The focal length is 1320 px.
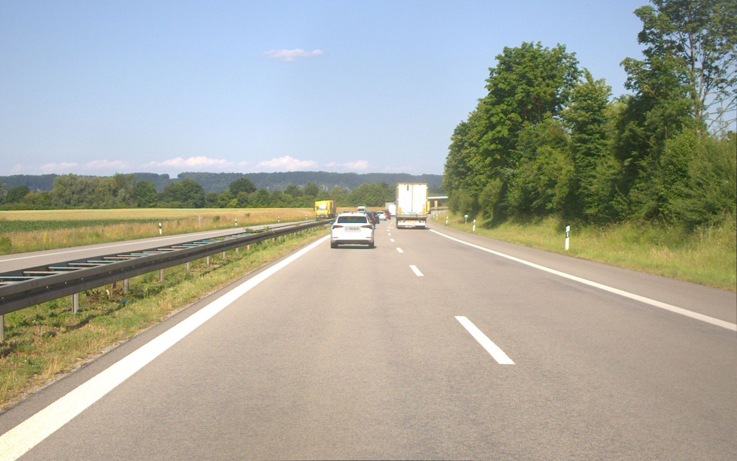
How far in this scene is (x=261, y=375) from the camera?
12194 millimetres

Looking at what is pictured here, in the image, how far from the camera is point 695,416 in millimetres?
9882

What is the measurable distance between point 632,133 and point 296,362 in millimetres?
45020

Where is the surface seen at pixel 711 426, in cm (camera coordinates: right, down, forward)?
(248, 143, 945)

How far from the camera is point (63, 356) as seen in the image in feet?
43.3

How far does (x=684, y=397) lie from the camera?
36.1ft

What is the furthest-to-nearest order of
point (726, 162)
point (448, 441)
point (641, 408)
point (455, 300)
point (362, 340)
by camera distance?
1. point (726, 162)
2. point (455, 300)
3. point (362, 340)
4. point (641, 408)
5. point (448, 441)

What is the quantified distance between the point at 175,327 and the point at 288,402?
6686mm

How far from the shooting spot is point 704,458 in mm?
8197

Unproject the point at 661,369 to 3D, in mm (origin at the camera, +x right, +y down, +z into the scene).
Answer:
(2897, 1402, 12898)

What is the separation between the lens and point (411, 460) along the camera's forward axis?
813 centimetres

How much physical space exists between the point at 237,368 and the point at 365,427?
11.3 ft

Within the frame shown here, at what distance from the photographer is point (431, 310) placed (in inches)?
788

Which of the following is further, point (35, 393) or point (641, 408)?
point (35, 393)

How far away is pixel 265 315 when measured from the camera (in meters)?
18.7

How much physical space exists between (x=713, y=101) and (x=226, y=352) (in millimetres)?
40697

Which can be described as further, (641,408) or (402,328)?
(402,328)

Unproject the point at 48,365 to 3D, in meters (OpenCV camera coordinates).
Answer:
(-2.99, 1.31, 12.40)

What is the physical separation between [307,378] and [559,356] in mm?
3227

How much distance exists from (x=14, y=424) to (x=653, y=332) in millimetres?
10000

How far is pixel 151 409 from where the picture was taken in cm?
1005

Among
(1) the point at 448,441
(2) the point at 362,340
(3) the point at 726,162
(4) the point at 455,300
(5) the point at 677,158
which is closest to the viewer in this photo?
(1) the point at 448,441
